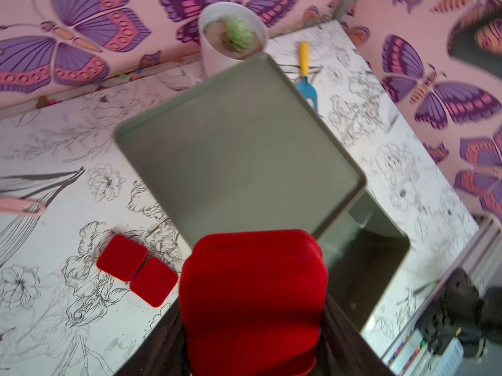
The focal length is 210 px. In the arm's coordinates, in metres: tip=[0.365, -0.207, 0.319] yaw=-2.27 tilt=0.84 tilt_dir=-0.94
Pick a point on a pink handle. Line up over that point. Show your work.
Pink handle: at (13, 208)
Where the gripper would land: (256, 303)
Gap right in the picture ≈ -0.305 m
Gap up in the picture ≈ 0.092 m
Picture right, in the arm's axes = (cos(yaw), sin(yaw)) = (cos(-2.27), sin(-2.27)) = (-0.644, -0.765)
Picture up, in the arm's axes = (-sin(yaw), cos(yaw)) = (0.765, -0.644)
Move = gap right · picture right + gap up · picture up = -0.305 · (-0.644, -0.765) + 0.092 · (0.765, -0.644) = (0.267, 0.174) m
Goal = tip + move = (0.365, -0.207) + (0.267, 0.174) = (0.632, -0.033) m
Distance to move = √(0.267² + 0.174²) = 0.319 m
Lined up already (within 0.02 m)? 0.319 ≥ 0.02, so no
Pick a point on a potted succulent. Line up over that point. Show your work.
Potted succulent: at (233, 32)
Where the gripper would land: (256, 303)
Gap right in the picture ≈ 0.005 m (measured parallel to the ground, though from here the point appears left of the landing spot)
Gap up in the picture ≈ 0.388 m
Picture right, in the arm's axes = (cos(yaw), sin(yaw)) = (cos(-2.27), sin(-2.27)) = (-0.644, -0.765)
Picture up, in the arm's axes = (-sin(yaw), cos(yaw)) = (0.765, -0.644)
Move = gap right · picture right + gap up · picture up = 0.005 · (-0.644, -0.765) + 0.388 · (0.765, -0.644) = (0.294, -0.254) m
Goal = tip + move = (0.365, -0.207) + (0.294, -0.254) = (0.659, -0.461) m
Distance to move = √(0.294² + (-0.254)²) = 0.389 m
Lined up already (within 0.02 m)? 0.389 ≥ 0.02, so no
